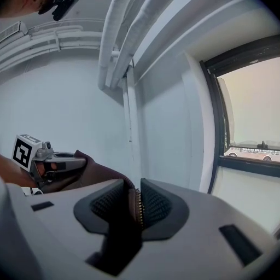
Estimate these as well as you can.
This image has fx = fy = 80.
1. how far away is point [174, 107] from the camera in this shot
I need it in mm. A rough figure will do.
about 667 mm
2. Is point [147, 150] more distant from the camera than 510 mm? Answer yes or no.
yes
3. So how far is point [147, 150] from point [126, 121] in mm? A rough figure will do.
about 491 mm
